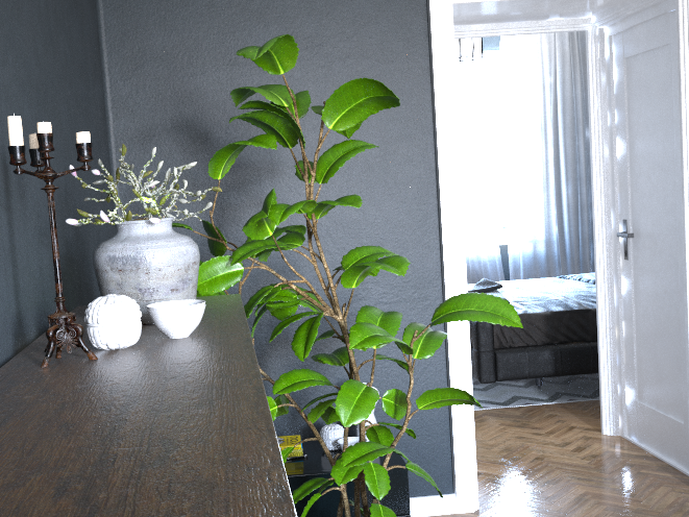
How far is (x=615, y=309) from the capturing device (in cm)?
506

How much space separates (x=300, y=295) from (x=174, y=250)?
0.96 m

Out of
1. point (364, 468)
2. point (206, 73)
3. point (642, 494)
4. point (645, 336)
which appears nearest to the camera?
point (364, 468)

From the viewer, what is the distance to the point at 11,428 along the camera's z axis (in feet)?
3.73

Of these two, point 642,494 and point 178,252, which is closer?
point 178,252

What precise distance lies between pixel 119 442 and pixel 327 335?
1960 millimetres

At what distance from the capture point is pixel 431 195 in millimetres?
3968

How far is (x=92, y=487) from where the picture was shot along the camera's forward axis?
0.88 meters

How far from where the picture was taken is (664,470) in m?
4.50

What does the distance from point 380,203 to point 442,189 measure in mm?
264

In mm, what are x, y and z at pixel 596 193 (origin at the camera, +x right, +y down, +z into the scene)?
(1337, -345, 5049)

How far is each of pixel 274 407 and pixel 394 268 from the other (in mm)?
606

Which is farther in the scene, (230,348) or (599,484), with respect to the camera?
(599,484)

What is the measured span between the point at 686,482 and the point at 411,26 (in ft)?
7.85

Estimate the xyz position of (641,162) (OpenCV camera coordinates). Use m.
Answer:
(1.46, -0.47, 4.70)

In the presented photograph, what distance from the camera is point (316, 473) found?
11.3ft

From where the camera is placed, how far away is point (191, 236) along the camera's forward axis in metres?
3.84

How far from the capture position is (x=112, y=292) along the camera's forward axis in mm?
2016

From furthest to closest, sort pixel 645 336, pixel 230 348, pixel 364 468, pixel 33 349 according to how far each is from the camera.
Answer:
pixel 645 336 → pixel 364 468 → pixel 33 349 → pixel 230 348

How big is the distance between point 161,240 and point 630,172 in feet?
11.1

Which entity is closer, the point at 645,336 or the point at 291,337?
the point at 291,337

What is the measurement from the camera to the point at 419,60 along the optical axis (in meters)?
3.92

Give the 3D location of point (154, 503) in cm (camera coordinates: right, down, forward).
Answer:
(-17, 22, 83)
